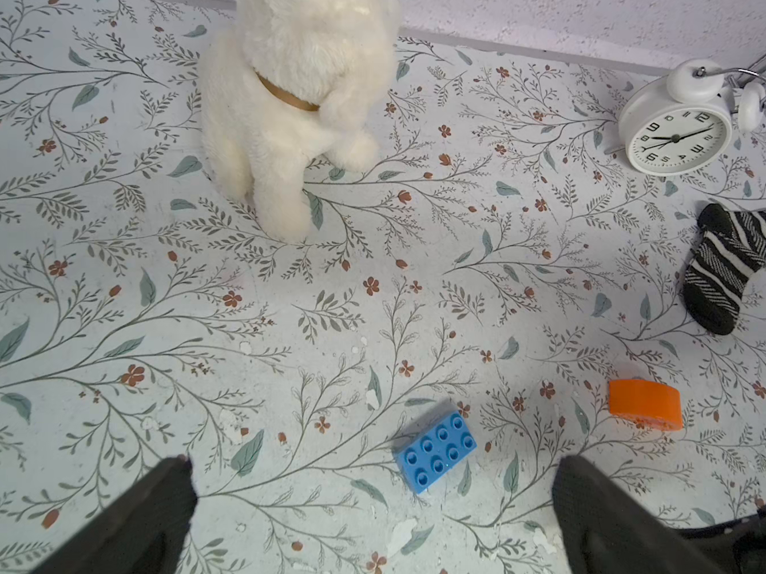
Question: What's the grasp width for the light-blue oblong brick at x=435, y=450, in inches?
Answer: around 1.4 inches

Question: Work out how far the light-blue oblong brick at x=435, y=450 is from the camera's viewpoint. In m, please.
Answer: around 0.315 metres

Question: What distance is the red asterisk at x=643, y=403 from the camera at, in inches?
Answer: around 14.2 inches

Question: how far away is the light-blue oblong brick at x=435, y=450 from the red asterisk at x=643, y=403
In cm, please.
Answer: around 21.0 centimetres

